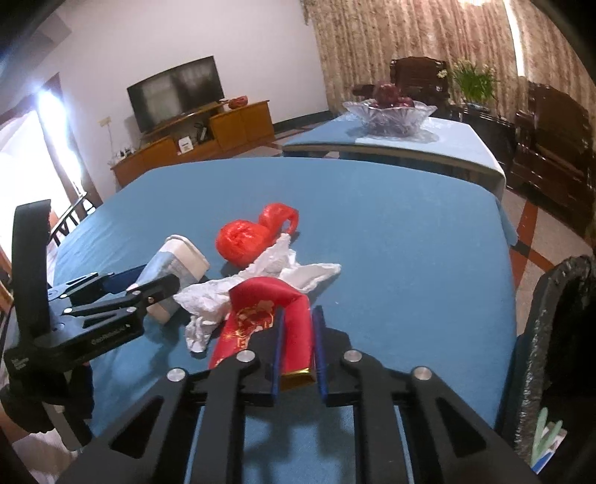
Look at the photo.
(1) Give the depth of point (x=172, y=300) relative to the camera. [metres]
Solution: 0.187 m
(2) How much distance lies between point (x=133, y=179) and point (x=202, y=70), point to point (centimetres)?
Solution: 156.7 cm
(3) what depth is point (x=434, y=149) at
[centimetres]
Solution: 41.2 cm
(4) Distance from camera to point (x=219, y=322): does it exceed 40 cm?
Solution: no
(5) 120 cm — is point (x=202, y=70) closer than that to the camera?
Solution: no
